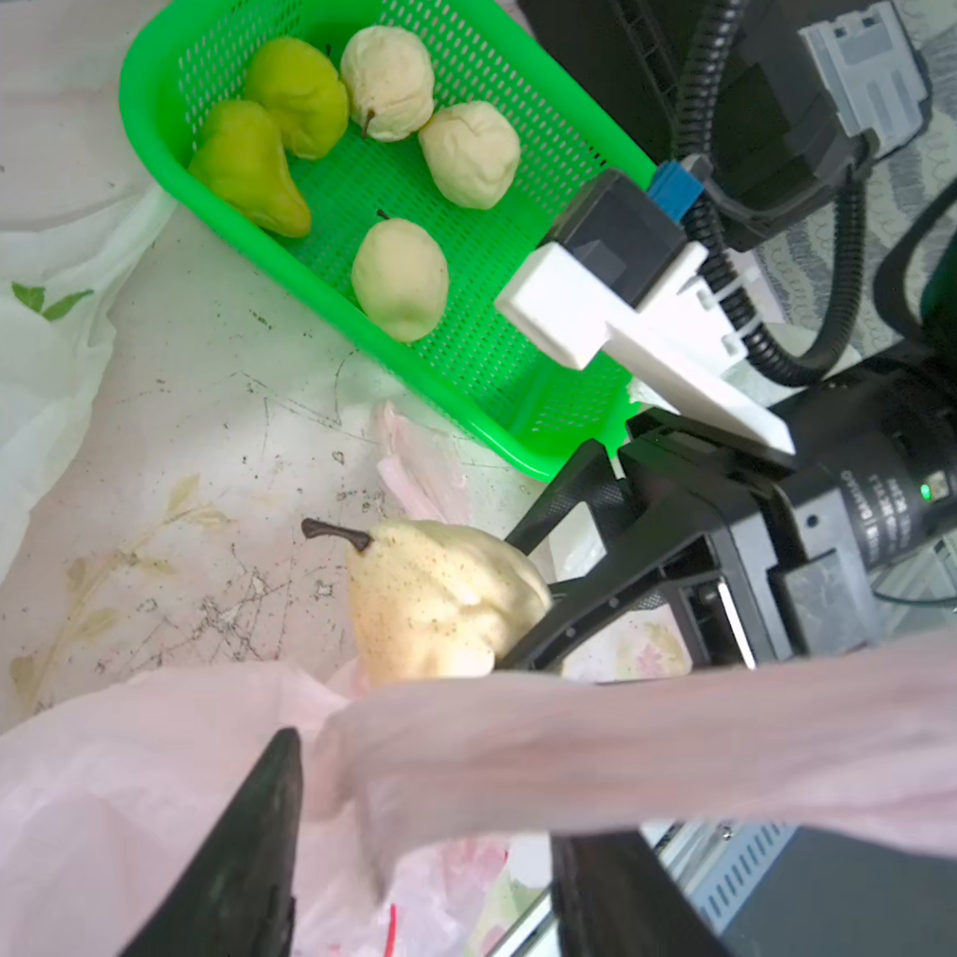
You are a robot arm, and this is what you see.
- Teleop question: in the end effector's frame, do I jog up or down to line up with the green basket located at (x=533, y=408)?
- down
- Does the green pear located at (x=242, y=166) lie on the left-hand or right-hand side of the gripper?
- left
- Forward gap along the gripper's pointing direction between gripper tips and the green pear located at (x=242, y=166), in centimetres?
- 33.2 centimetres
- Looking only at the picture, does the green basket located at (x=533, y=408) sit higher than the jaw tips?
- yes
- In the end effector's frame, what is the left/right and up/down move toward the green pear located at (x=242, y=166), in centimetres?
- 11.4 centimetres to the left, then 6.9 centimetres up
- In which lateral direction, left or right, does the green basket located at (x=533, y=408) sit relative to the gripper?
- right
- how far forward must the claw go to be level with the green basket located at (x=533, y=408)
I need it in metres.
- 0.372 metres
